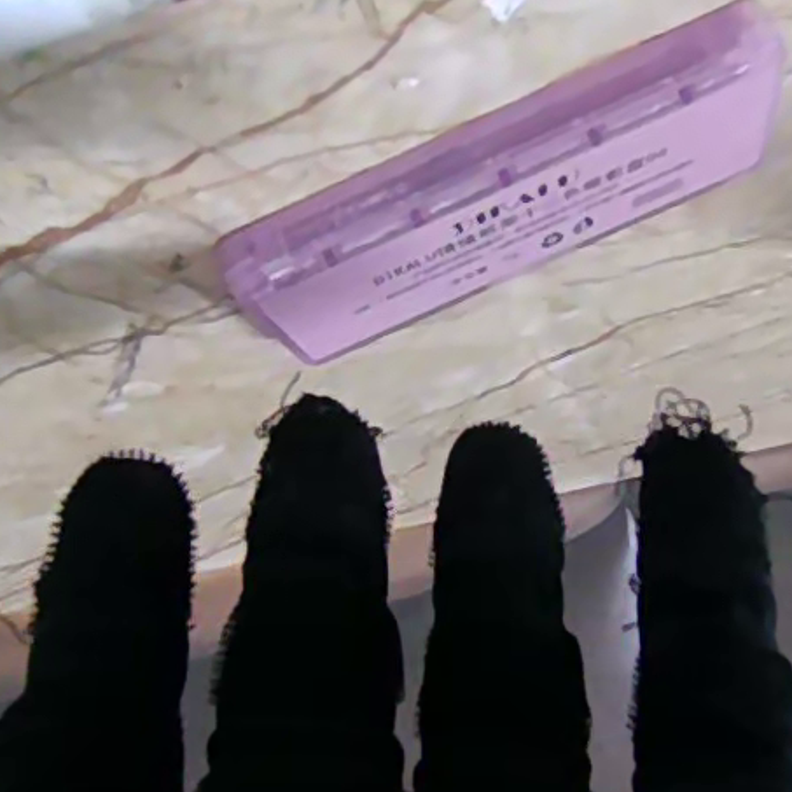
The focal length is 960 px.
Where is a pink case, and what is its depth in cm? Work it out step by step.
Position in the image: (604, 149)
Opposite edges: (242, 309), (780, 69)
Apparent span = √((780 - 242)² + (309 - 69)²) = 589 px
True span ≈ 12.2 cm
Distance from the camera = focal length · true span / apparent span = 960 · 12.2 / 589 = 19.9 cm
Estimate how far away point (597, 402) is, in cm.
39.3
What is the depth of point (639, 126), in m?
0.193
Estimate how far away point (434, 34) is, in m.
0.164
